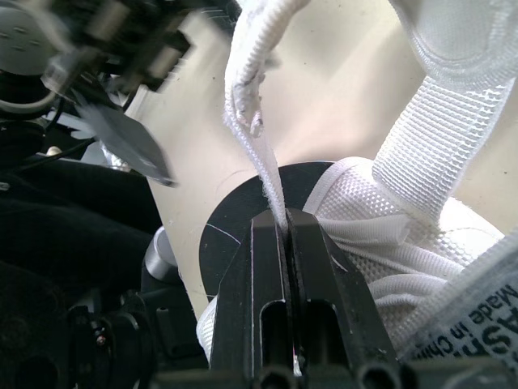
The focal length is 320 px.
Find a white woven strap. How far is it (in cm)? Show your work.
Pixel: (445, 125)
Endpoints: (404, 110), (475, 153)
Span in the image = √((475 - 404)² + (153 - 110)²) = 83 px
Physical span ≈ 2.6 cm
Distance = focal length · physical span / span in the image = 320 · 2.6 / 83 = 10.0 cm
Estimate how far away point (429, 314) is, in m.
0.069
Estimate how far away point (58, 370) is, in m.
0.234
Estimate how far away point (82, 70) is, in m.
0.146
